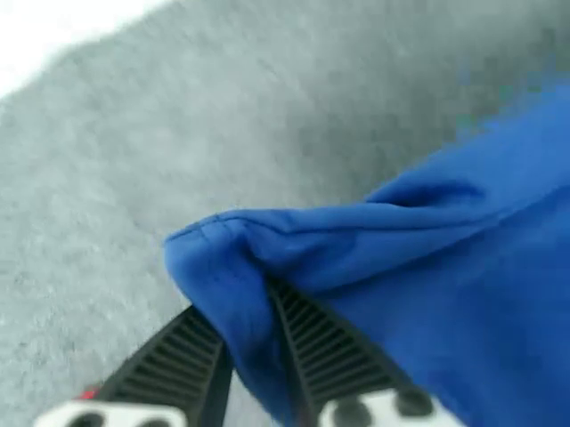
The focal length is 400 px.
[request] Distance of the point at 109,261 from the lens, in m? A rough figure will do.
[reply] Roughly 0.26 m.
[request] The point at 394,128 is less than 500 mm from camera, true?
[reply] yep
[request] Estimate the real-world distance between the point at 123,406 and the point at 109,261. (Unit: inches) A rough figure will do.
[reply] Around 8 in.
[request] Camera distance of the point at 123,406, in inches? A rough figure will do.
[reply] 3 in.
